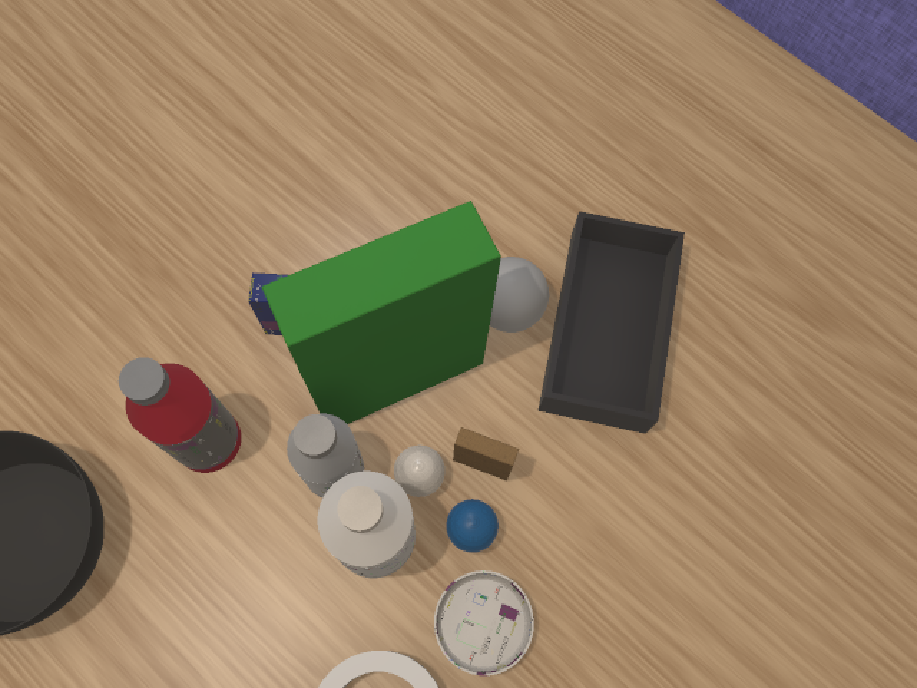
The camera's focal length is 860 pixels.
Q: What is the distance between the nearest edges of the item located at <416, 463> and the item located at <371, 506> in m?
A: 0.007
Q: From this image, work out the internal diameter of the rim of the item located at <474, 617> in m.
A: 0.076
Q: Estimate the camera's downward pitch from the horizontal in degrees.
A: 70
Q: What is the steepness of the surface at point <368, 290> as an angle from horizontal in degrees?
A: 0
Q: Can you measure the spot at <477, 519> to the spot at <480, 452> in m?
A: 0.054
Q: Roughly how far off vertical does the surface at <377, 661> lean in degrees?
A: 90
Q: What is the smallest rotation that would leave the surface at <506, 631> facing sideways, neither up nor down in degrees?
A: 90
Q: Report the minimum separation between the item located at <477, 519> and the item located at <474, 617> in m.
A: 0.015
